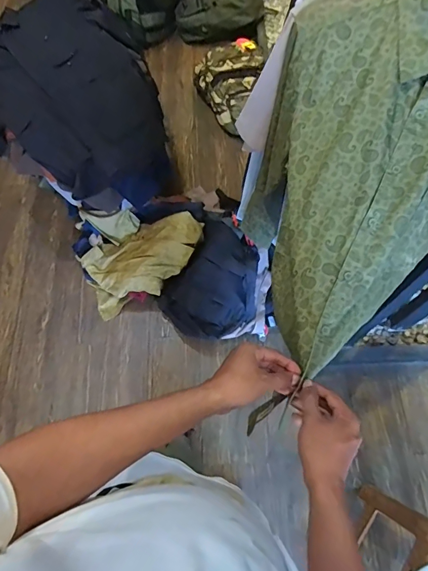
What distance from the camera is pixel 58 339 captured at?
149.9 cm

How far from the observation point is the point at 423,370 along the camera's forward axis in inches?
56.25

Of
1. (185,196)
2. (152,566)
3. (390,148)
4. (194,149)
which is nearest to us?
(152,566)

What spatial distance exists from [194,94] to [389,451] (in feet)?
5.868

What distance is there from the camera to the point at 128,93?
3.763 feet

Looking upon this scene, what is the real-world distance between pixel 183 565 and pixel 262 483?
1.088 m

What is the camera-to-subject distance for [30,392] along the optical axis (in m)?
1.412

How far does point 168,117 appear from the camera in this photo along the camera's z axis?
6.091ft

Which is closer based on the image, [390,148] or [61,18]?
[390,148]

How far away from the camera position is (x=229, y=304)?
1.396m

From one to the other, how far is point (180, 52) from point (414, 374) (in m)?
1.847

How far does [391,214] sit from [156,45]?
2020mm

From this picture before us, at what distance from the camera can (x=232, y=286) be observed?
54.11 inches

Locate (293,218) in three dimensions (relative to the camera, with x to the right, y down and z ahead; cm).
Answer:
(12.9, -10.8, 63.1)

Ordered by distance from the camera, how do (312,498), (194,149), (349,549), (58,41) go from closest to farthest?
1. (349,549)
2. (312,498)
3. (58,41)
4. (194,149)

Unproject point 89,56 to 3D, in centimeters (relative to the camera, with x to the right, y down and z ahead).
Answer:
(-36.6, -67.2, 114.8)

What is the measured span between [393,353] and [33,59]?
59.44 inches

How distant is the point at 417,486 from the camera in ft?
4.252

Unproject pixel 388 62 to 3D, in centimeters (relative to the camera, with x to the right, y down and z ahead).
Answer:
(24.7, -31.5, 55.0)

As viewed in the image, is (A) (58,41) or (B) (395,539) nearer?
(A) (58,41)

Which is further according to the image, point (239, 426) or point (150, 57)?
point (150, 57)

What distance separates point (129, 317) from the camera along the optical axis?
59.83 inches

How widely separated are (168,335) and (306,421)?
104.4 cm
